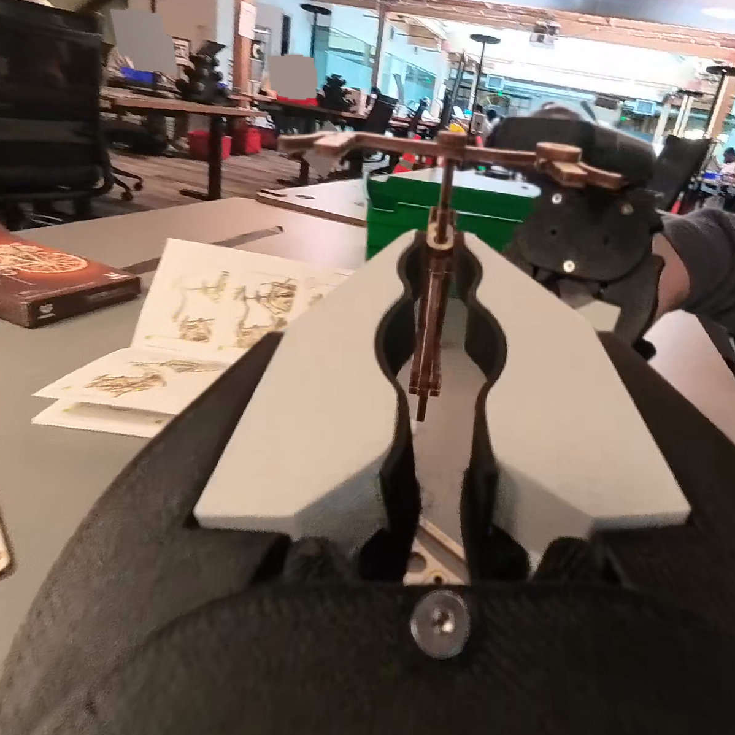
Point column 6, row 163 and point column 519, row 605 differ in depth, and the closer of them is point column 519, row 605.
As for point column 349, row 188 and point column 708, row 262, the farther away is point column 349, row 188.
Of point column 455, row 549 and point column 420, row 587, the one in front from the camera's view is point column 420, row 587.
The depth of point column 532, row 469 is 7.0 cm.
